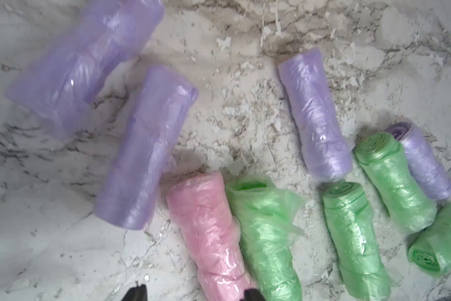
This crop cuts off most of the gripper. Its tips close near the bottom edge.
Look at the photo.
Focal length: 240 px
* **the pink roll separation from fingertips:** 7.1 cm
